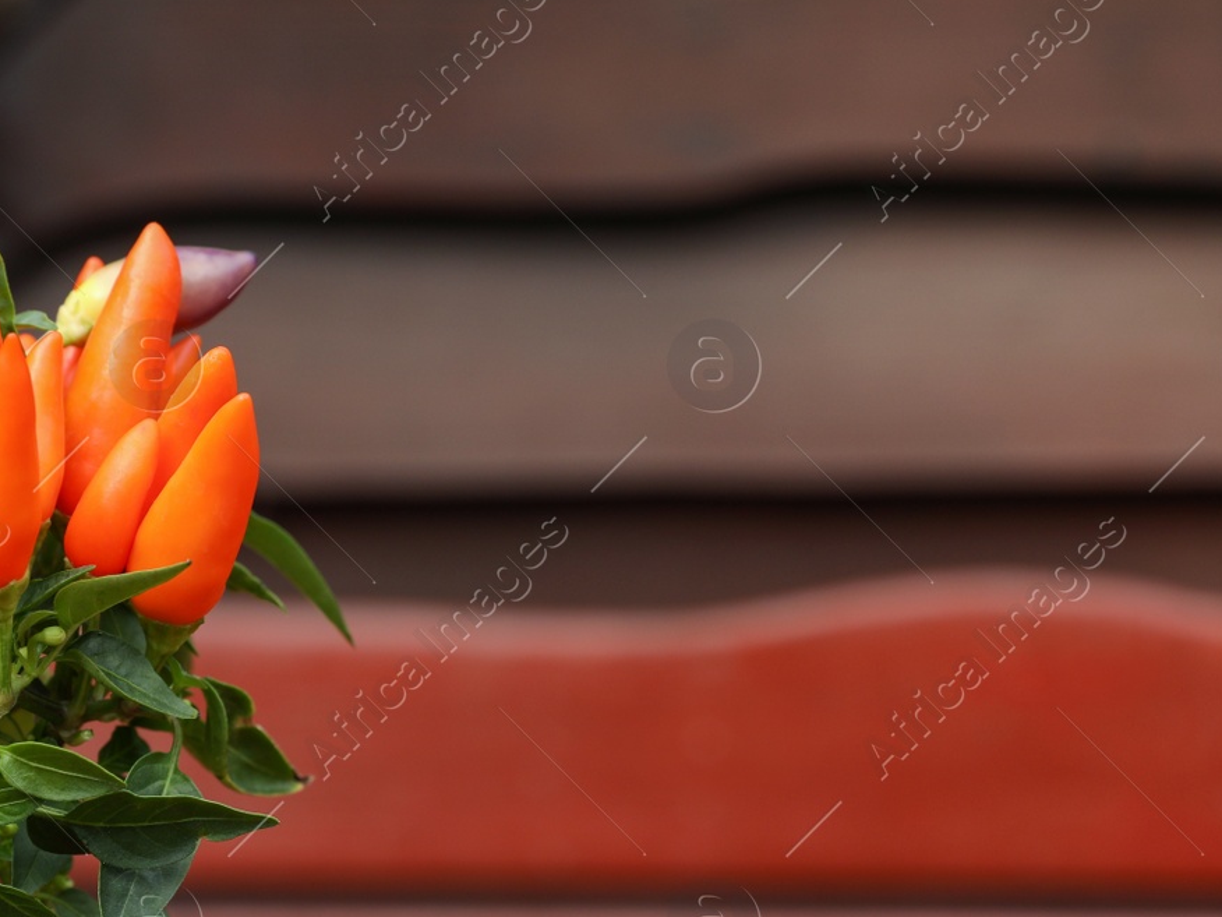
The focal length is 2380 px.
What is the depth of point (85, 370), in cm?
39.7
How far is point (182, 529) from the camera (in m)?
0.38
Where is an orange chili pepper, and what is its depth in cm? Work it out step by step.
Pixel: (123, 359)
Edges: (70, 508), (163, 229)
Apparent span = √((163 − 70)² + (508 − 229)²) = 294 px
True span ≈ 4.9 cm
Distance = focal length × true span ÷ apparent span = 2380 × 4.9 ÷ 294 = 39.7 cm
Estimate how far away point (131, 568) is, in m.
0.39
